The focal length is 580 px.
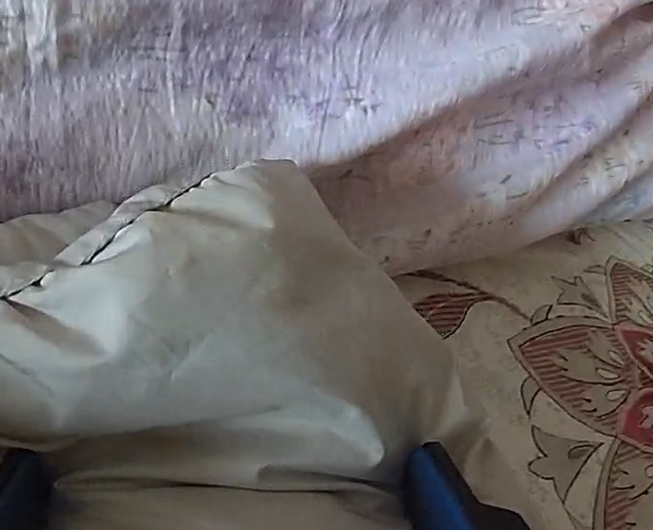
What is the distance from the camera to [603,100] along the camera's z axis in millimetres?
196

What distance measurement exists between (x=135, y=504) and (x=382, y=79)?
12.6cm

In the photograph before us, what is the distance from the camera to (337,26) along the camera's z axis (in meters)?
0.15

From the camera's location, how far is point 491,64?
167mm

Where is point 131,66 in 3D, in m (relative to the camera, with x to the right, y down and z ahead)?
(-0.049, -0.052, 0.139)

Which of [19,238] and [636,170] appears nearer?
[19,238]

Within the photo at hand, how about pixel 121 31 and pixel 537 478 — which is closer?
pixel 121 31

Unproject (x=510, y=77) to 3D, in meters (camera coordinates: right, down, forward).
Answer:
(0.059, -0.059, 0.171)

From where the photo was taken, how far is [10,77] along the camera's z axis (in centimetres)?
12.7

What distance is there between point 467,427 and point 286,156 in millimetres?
85

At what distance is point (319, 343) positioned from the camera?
106mm

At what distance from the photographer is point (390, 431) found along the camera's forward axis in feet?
0.37

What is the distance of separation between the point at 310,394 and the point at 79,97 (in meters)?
0.10

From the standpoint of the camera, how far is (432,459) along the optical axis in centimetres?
11.0

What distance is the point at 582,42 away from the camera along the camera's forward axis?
0.584ft

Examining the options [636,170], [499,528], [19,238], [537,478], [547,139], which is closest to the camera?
[499,528]

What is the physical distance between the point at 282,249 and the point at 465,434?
0.06 meters

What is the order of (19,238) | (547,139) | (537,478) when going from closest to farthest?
(19,238) → (537,478) → (547,139)

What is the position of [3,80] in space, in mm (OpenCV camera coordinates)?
(-80, -49, 127)

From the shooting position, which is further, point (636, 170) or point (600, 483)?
point (636, 170)

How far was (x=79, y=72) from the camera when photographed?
0.13 metres

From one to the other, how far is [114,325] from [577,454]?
0.15m

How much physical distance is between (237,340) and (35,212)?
0.08m
